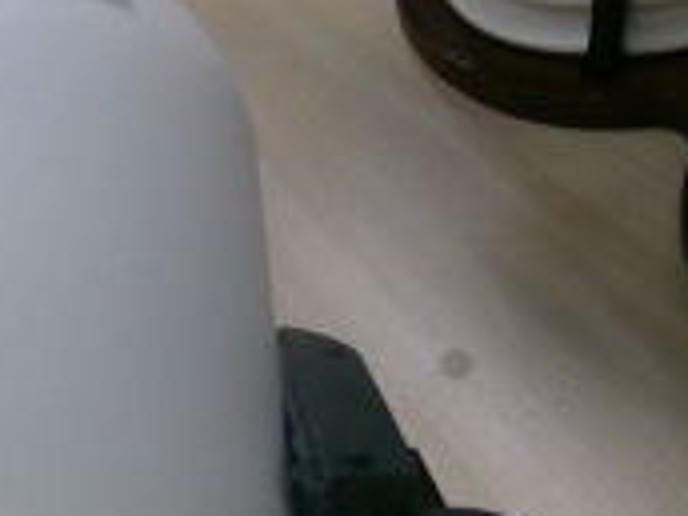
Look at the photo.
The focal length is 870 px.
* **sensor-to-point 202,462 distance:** 67 millimeters
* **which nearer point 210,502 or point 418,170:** Point 210,502
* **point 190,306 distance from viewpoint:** 79 millimeters
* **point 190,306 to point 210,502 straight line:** 21 millimeters
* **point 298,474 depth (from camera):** 81 millimeters
